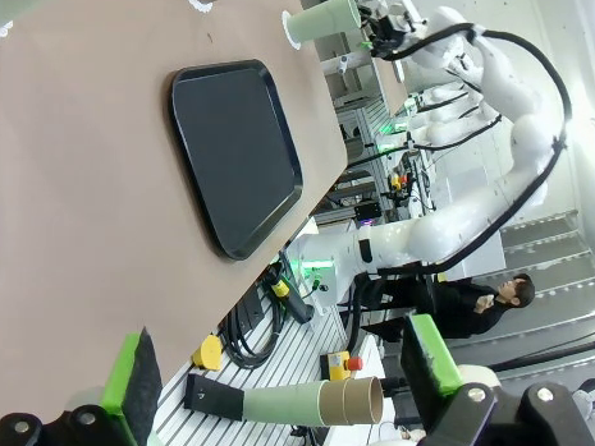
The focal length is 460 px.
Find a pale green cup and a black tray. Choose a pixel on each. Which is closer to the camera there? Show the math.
Pale green cup: at (333, 17), depth ≈ 99.9 cm
Black tray: at (225, 106), depth ≈ 67.6 cm
Compare the depths: 67.6 < 99.9
Answer: black tray
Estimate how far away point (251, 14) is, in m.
0.85
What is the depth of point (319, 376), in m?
1.11
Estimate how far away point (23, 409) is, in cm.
27.8
